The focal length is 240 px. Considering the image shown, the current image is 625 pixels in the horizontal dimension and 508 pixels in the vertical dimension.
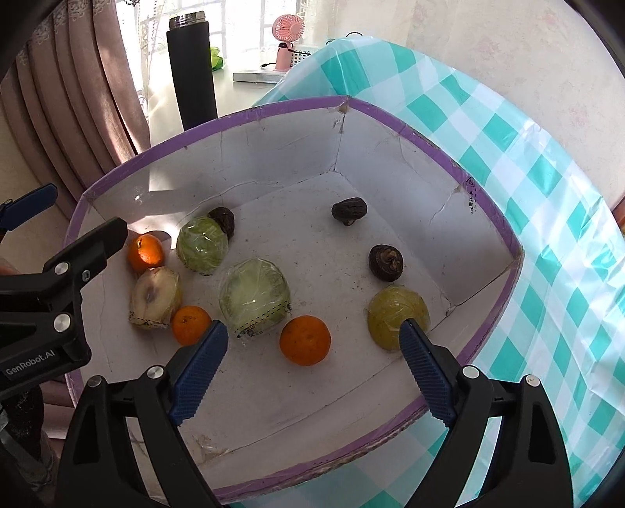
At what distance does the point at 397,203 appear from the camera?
25.6 cm

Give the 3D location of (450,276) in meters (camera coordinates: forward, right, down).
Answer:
(0.224, 0.143, 0.018)

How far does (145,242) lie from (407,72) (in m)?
0.402

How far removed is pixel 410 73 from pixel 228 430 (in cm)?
48.3

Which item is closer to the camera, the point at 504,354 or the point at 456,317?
the point at 456,317

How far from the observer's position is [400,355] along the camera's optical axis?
0.677 feet

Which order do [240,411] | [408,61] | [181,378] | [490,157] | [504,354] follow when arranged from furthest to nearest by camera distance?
[490,157] → [408,61] → [504,354] → [240,411] → [181,378]

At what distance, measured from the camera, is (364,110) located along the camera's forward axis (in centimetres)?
22.2

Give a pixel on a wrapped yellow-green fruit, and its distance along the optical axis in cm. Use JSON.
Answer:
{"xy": [397, 315], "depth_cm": 19.7}

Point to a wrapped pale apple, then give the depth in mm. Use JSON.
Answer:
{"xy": [155, 297], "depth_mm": 183}

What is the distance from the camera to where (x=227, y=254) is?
0.249 m

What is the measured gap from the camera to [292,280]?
239mm

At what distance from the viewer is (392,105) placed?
27.5 cm

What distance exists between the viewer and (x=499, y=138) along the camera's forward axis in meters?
0.295

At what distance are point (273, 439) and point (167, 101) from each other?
69.3 centimetres

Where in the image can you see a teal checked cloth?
(547, 176)

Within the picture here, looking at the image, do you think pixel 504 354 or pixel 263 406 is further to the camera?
pixel 504 354

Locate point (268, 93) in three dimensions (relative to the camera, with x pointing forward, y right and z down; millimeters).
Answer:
(221, -52, -186)

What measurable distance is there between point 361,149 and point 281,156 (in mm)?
95

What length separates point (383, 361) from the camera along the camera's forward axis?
0.204 meters
